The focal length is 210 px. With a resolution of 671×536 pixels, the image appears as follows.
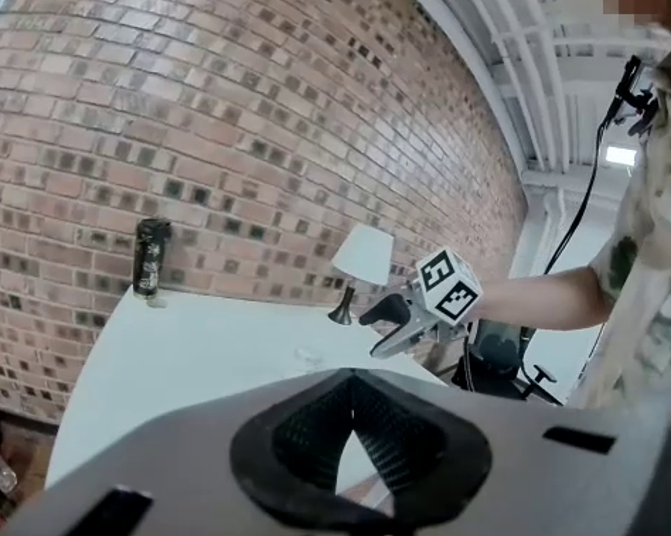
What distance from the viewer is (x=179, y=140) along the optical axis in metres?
0.46

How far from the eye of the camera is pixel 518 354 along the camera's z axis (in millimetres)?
1293

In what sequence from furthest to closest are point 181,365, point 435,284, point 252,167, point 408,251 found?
point 408,251
point 252,167
point 181,365
point 435,284

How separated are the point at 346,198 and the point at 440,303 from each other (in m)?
0.62

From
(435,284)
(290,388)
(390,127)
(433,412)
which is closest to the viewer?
(433,412)

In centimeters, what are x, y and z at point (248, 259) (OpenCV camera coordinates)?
(-28.2, -2.8, 67.0)

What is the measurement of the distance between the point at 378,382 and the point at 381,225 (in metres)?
0.89

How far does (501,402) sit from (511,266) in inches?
137.14

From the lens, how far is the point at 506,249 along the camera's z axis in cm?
213.4

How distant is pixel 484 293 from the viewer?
291mm

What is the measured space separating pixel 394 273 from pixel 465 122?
105.8cm

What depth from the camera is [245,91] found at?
49.7 cm

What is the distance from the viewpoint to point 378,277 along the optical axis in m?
0.73

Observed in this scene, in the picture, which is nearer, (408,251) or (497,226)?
(408,251)

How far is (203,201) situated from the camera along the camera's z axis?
21.59 inches

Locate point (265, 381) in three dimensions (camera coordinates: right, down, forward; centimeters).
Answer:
(-13.9, 22.0, 38.0)

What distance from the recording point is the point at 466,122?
3.430ft

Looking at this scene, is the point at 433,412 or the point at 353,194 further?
the point at 353,194

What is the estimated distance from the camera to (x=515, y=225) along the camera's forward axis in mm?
2148

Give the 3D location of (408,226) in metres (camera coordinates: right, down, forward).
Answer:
(0.367, -0.209, 1.032)

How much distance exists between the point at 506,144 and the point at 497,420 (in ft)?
7.61

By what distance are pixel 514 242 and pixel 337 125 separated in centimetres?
286.8

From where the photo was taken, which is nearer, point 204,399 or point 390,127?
point 204,399
